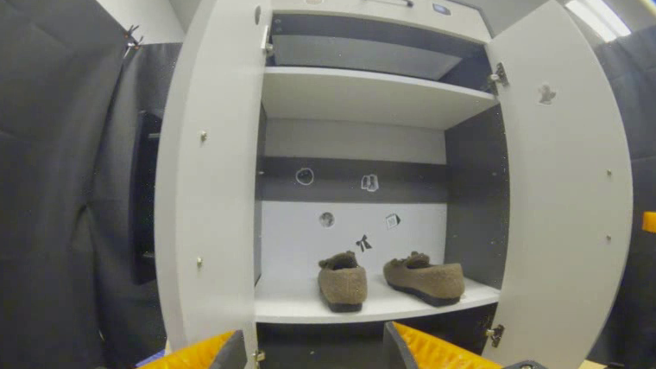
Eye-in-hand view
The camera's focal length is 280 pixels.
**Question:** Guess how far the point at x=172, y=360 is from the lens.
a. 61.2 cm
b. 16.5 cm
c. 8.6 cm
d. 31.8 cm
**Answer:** c.

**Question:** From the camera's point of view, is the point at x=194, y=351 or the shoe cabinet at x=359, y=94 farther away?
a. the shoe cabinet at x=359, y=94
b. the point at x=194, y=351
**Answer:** a.

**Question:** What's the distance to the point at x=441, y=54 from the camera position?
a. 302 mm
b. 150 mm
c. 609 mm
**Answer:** c.

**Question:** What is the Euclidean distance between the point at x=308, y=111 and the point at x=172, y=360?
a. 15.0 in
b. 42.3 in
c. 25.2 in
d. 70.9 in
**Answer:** c.

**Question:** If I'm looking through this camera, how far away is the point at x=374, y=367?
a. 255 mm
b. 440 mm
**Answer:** b.

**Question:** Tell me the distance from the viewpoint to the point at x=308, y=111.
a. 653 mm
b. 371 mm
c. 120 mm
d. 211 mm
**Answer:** a.

